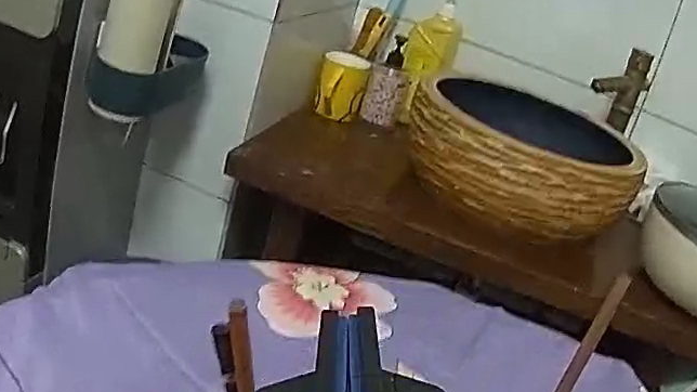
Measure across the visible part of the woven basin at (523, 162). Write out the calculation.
Actual span ≈ 33.9 cm
Edge pixels: (411, 119), (627, 205)
Span in the image = √((627 - 411)² + (205 - 119)²) = 232 px
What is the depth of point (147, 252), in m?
1.13
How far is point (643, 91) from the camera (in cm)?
117.0
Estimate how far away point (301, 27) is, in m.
1.05
